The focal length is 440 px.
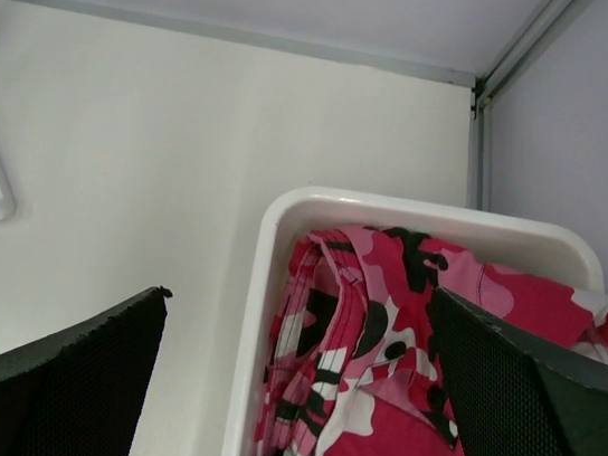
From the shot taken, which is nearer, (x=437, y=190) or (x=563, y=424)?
(x=563, y=424)

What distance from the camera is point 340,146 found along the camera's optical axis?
54.9cm

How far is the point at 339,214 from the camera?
36.2cm

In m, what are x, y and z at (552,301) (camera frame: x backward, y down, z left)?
(-0.316, 0.054, -0.182)

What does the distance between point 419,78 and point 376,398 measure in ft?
1.389

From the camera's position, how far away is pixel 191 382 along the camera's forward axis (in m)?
0.454

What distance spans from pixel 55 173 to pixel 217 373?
29.4cm

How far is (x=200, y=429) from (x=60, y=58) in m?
0.474

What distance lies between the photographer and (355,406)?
357mm

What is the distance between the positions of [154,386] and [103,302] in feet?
0.345

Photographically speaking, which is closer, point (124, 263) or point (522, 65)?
point (124, 263)

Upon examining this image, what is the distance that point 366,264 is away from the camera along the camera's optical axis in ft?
1.111

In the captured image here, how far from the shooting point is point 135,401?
12.2cm

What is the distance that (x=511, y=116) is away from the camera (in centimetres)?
57.2

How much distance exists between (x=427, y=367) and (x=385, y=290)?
72 millimetres

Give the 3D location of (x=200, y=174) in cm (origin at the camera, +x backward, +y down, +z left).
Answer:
(-52.0, -6.3, 12.2)

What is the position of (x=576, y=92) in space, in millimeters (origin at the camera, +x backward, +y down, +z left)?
(-447, -140, -281)

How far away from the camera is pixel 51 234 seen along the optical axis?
18.99 inches

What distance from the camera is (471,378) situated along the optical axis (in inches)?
4.41

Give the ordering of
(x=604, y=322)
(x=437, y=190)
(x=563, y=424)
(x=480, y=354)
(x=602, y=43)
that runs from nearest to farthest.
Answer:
(x=563, y=424), (x=480, y=354), (x=604, y=322), (x=602, y=43), (x=437, y=190)

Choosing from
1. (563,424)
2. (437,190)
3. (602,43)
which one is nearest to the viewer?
(563,424)

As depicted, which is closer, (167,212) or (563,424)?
(563,424)

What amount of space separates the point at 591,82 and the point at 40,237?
23.49 inches
